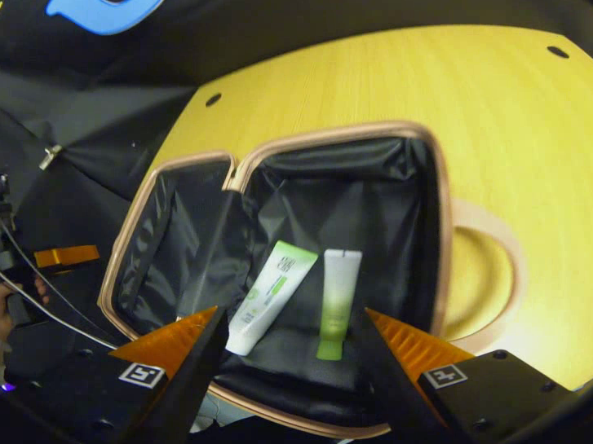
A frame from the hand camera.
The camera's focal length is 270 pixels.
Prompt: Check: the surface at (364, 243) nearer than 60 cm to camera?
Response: yes

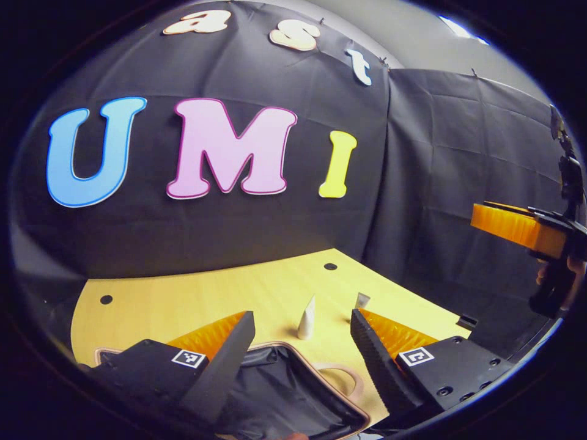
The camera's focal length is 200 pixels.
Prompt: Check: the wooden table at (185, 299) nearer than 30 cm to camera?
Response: no

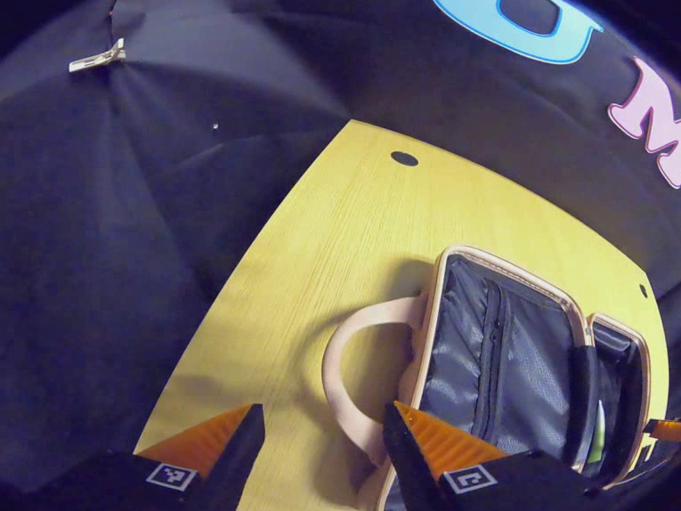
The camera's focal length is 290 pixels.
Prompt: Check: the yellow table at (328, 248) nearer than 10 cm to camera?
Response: no

